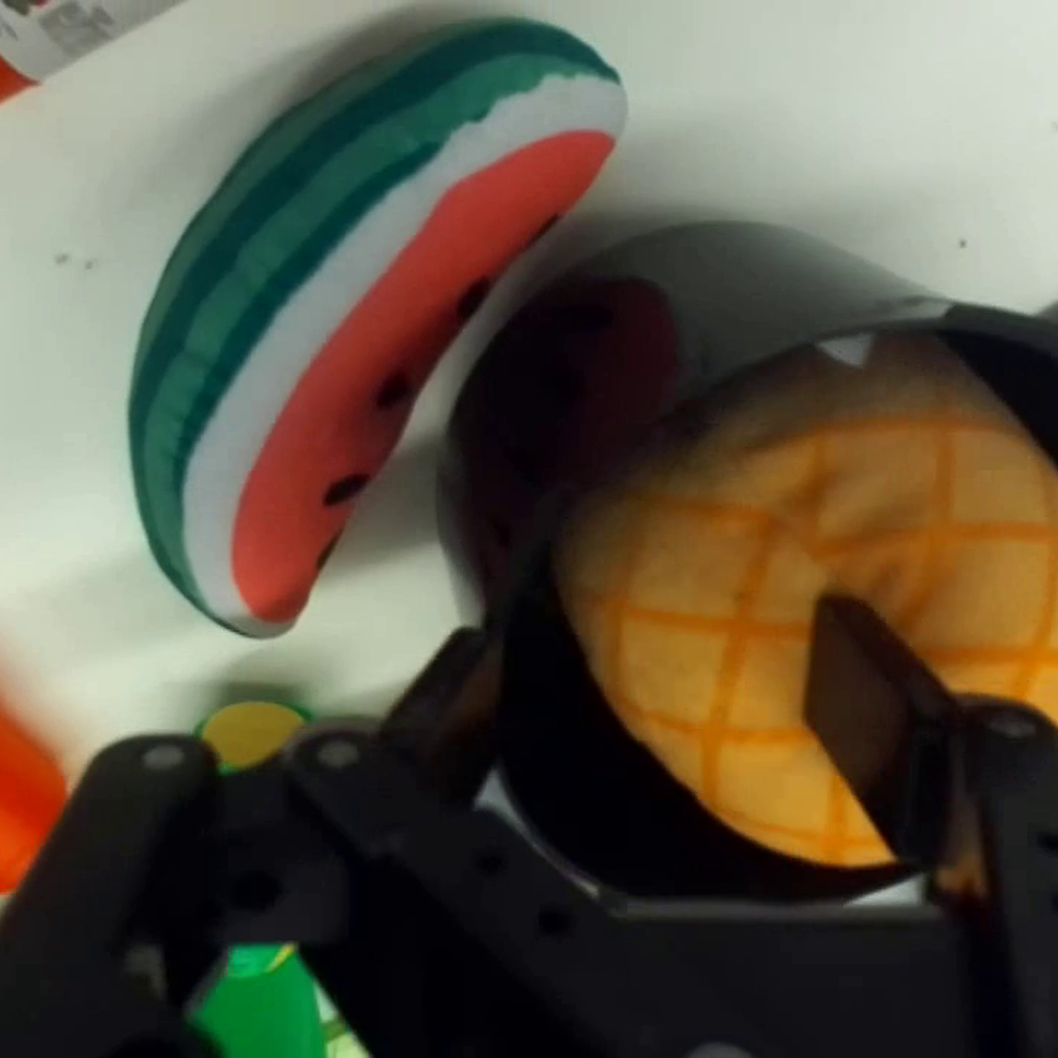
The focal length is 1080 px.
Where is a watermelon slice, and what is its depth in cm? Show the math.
Location: (410, 178)
Opposite edges: (207, 201), (437, 357)
Size in the image = sqrt((437 - 207)^2 + (357 - 201)^2) = 278 px
Real size ≈ 4.8 cm
Distance = focal length * real size / size in the image = 1080 * 4.8 / 278 = 18.6 cm
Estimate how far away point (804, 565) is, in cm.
16.4
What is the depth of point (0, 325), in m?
0.23
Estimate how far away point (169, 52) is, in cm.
20.5
